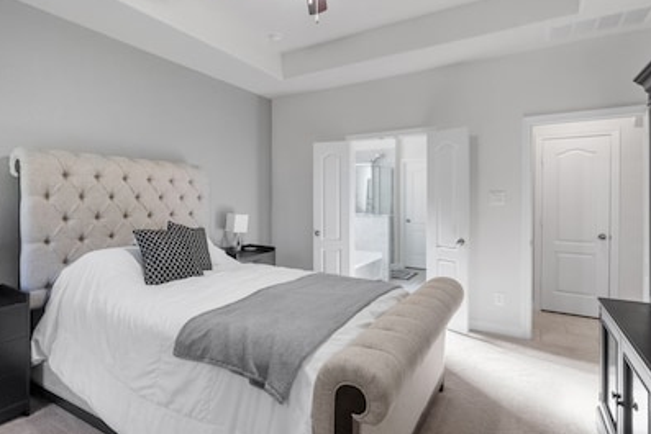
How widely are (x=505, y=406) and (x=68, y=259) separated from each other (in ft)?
9.83

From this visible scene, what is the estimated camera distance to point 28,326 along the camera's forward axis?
2.17m

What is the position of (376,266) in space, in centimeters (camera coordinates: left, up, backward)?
(-67, -68, -592)

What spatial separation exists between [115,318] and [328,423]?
127 centimetres

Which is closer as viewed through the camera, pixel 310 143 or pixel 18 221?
pixel 18 221

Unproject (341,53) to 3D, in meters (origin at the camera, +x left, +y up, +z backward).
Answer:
(-0.13, 1.64, -3.88)

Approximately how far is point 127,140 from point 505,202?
11.4ft

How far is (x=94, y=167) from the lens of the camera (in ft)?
8.83

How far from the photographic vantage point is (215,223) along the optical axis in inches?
167

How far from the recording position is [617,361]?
2.12 meters

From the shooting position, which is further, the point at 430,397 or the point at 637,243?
the point at 637,243

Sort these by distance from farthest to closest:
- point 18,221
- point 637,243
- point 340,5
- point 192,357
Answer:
point 637,243 > point 340,5 > point 18,221 > point 192,357

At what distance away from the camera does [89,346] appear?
2.09 metres

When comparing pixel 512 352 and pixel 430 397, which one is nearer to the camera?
pixel 430 397

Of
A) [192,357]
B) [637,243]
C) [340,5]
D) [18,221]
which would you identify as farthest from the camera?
[637,243]

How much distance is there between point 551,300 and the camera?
493 cm

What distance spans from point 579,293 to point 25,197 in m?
5.33

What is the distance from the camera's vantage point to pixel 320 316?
6.32ft

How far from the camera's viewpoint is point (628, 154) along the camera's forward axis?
4.44 m

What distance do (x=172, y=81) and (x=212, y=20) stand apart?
0.72m

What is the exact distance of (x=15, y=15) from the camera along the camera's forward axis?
236 centimetres

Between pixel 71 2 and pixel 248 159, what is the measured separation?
2.52m

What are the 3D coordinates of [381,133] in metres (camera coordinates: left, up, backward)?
(-0.57, 0.94, -4.41)
